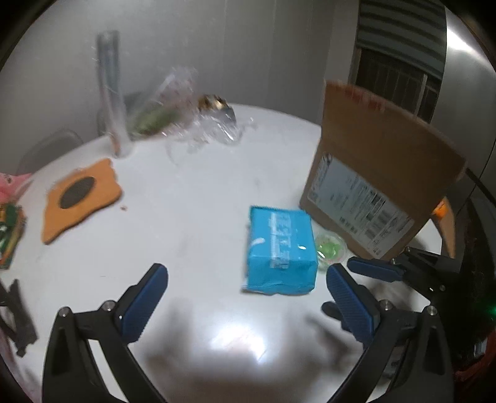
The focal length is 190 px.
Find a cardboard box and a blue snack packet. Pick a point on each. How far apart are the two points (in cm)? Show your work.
Cardboard box: pixel (381, 174), depth ≈ 15.2 cm
Blue snack packet: pixel (281, 250), depth ≈ 16.9 cm
Offset across the image ≈ 12.6 cm
Depth offset = 16.9 - 15.2 = 1.7 cm
Straight-line distance = sqrt(offset across the image^2 + depth offset^2) = sqrt(12.6^2 + 1.7^2) = 12.7 cm
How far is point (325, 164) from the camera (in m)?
0.205
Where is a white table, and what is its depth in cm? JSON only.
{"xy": [186, 201], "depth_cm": 26.7}
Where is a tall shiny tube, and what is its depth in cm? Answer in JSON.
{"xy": [113, 96], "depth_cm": 26.6}
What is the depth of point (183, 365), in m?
0.119
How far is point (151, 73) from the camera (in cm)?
71.0
